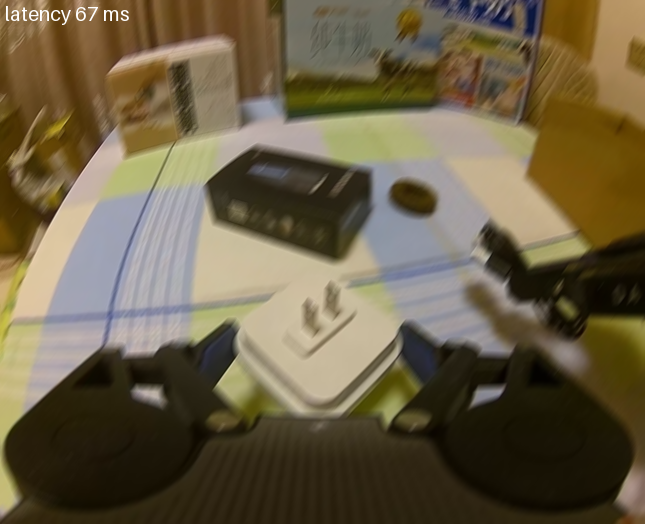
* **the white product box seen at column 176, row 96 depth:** 14.3 inches.
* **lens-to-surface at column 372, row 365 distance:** 4.9 inches.
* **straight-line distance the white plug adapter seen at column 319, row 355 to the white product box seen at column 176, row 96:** 16.0 inches.
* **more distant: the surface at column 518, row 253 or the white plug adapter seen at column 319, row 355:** The surface at column 518, row 253.
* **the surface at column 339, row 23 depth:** 14.5 inches.
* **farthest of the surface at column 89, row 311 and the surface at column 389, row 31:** The surface at column 389, row 31.
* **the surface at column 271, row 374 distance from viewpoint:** 4.8 inches.
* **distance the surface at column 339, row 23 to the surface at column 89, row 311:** 18.3 inches.
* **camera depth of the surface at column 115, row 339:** 7.8 inches.
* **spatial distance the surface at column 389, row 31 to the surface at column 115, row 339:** 20.6 inches.
